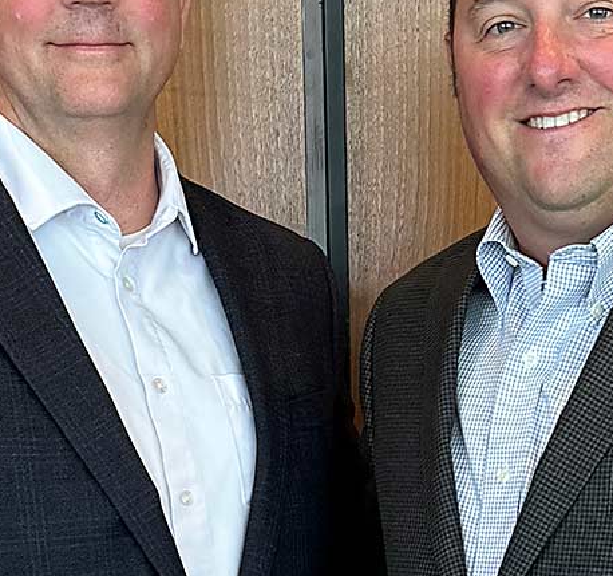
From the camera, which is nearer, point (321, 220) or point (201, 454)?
point (201, 454)

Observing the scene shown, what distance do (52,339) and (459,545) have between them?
1.46ft

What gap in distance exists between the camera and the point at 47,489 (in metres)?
1.47

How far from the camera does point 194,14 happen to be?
2082mm

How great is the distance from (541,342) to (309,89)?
695 mm

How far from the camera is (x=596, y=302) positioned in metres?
1.47

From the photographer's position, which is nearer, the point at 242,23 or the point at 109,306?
the point at 109,306

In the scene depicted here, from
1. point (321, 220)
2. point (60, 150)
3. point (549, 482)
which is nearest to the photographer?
point (549, 482)

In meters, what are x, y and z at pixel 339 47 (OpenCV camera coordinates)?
(0.04, -0.32, 2.07)

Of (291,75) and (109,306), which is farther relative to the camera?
(291,75)

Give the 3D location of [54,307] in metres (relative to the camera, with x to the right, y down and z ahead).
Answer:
(-0.25, 0.02, 1.51)

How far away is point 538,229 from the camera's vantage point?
4.94 feet

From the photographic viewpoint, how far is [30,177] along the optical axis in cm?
159

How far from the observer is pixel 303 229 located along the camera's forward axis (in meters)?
2.10

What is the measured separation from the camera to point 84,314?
1.59m

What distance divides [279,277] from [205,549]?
36 cm

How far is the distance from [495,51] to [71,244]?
49 cm

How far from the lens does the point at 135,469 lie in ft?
4.86

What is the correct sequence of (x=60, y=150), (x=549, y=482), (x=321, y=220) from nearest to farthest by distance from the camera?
(x=549, y=482)
(x=60, y=150)
(x=321, y=220)

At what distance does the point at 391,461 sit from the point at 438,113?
2.20 ft

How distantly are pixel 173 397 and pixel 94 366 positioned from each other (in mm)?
116

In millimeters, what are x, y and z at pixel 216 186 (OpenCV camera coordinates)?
(-124, -139, 2108)

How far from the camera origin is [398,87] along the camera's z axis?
2.11m
